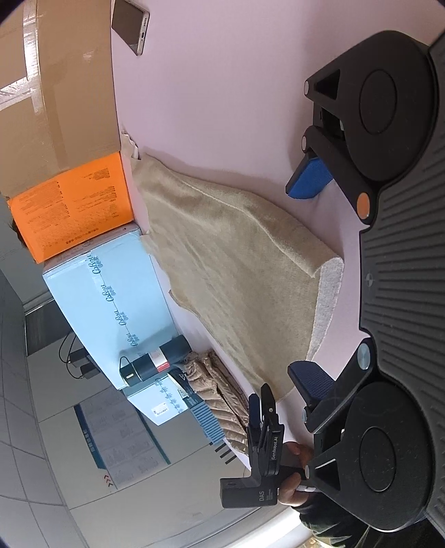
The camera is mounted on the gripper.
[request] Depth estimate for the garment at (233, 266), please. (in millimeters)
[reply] 277 mm
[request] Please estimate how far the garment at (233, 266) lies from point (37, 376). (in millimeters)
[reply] 3727 mm
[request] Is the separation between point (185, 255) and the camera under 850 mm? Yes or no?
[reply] Yes
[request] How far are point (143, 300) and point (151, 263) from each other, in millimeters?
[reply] 110 mm
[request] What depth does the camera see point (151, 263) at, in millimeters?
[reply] 657 mm
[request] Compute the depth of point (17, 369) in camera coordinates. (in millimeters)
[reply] 2326 mm
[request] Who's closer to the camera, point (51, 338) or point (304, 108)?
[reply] Point (304, 108)
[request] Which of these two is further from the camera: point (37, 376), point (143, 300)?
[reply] Point (37, 376)
